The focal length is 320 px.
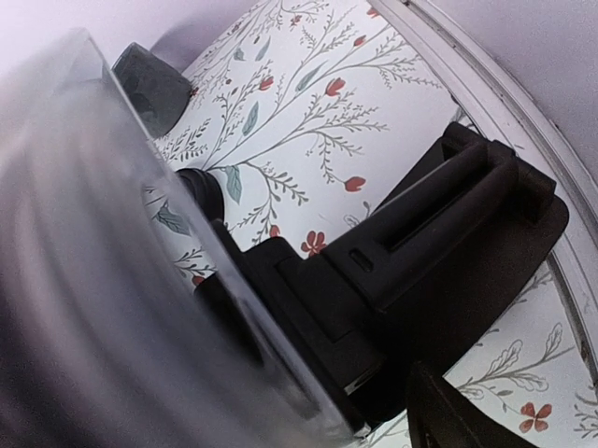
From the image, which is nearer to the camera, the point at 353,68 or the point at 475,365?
the point at 475,365

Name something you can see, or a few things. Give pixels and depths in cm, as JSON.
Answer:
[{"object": "black phone stand", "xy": [448, 234], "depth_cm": 7.8}]

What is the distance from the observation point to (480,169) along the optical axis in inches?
3.56

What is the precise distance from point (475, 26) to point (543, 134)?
3.74 inches

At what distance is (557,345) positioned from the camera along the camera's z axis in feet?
0.290

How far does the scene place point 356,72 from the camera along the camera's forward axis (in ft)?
0.618

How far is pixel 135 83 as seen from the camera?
269 mm

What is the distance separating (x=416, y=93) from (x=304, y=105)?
3.14 inches

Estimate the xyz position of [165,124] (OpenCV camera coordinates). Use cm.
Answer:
(-15.0, -10.9, 32.1)

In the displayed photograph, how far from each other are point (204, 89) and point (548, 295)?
0.343 m

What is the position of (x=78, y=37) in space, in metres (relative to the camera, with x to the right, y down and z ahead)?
(-0.287, -0.239, 0.294)

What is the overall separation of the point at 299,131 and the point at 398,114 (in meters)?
0.068

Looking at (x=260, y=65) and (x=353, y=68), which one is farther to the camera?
(x=260, y=65)

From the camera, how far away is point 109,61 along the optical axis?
1.109 ft

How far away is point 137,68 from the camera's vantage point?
0.266 m

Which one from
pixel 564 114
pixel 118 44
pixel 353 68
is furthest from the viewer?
pixel 118 44

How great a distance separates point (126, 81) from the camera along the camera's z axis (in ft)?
0.861

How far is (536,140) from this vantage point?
0.479 feet
